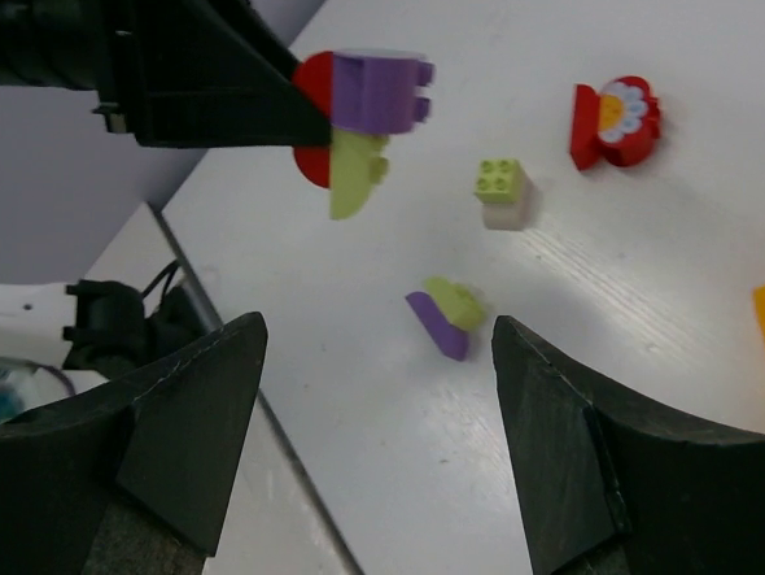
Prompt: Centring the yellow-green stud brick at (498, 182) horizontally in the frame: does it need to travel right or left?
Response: left

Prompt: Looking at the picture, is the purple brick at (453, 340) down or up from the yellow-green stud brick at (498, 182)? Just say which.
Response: down

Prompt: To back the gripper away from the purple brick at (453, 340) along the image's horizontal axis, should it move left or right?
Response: left

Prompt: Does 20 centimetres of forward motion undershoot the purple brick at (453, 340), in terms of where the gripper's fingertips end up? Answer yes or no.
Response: no

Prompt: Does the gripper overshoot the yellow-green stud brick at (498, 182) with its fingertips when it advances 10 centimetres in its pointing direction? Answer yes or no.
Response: no

